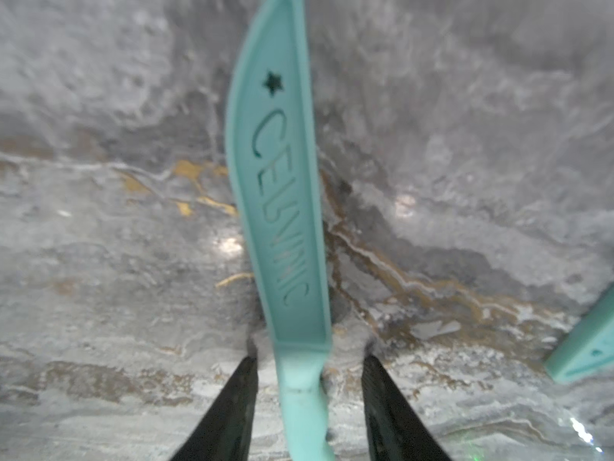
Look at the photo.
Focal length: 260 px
Tell me how far into the scene the teal-blue fruit knife at x=279, y=208 sits, measured from the camera. I need it in cm. No need to be exact.
Answer: Approx. 6 centimetres.
At what distance from the camera does the point at x=371, y=263 appear in cm? No need to be exact.
Answer: Approx. 7 centimetres.
Judging from the image, how far is the teal-blue fruit knife at x=279, y=208 from the point at x=371, y=263 in cm? No need to be exact.
Answer: Approx. 3 centimetres.
If I'm looking through this camera, how far away is the point at x=383, y=370 in cm? No need to be exact.
Answer: Approx. 8 centimetres.
What's the distance to the point at x=147, y=238 from the camera position in cm? No need to be exact.
Answer: Approx. 7 centimetres.
